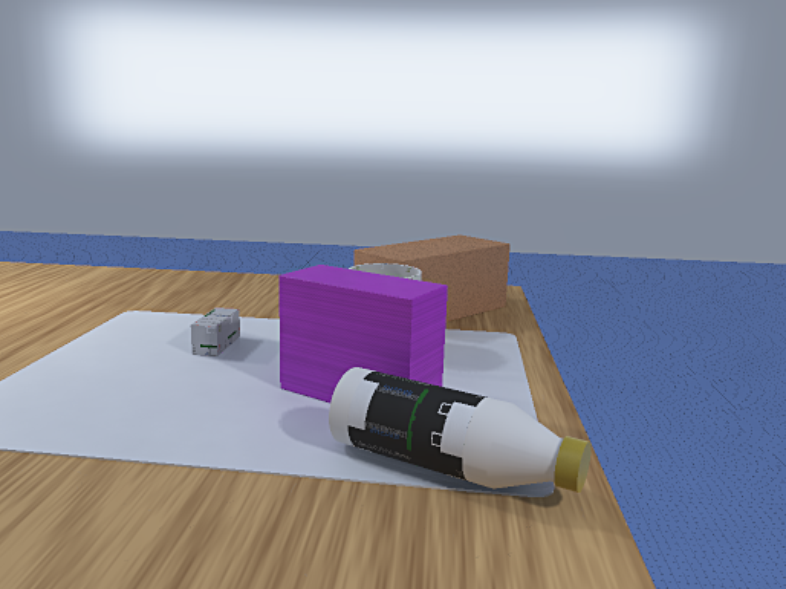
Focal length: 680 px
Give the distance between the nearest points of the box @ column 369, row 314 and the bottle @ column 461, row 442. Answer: About 1.5 centimetres
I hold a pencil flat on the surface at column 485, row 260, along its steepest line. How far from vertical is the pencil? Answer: About 0 degrees
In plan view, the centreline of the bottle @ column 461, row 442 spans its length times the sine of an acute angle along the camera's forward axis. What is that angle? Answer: About 29 degrees
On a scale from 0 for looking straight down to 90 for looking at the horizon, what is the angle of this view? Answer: About 76 degrees
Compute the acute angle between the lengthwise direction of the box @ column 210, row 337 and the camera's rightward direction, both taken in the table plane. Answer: About 83 degrees
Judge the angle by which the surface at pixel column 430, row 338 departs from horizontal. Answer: About 90 degrees
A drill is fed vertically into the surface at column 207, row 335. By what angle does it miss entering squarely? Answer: About 90 degrees
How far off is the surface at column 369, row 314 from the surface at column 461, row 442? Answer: About 13.4 centimetres
